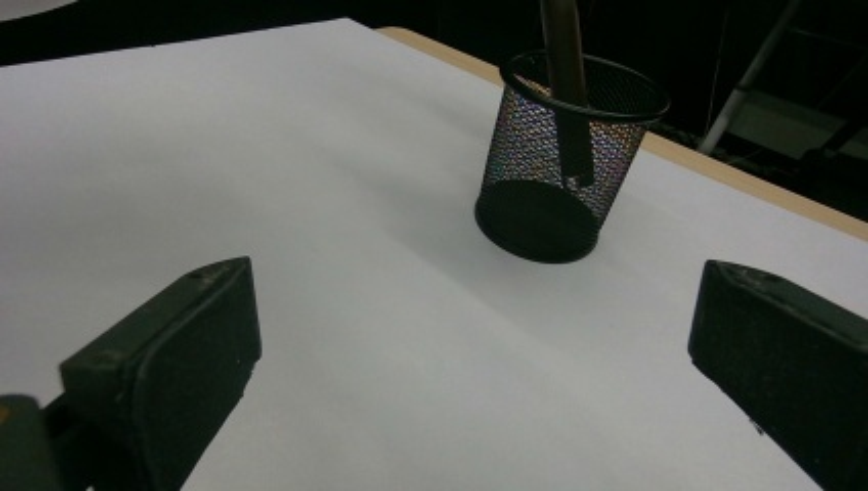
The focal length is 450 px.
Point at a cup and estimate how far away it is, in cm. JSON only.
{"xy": [557, 166], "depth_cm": 22.9}
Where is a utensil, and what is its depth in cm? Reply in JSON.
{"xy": [568, 70], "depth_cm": 23.3}
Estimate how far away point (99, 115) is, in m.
0.332
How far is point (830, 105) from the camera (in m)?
1.423
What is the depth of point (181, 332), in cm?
6.1
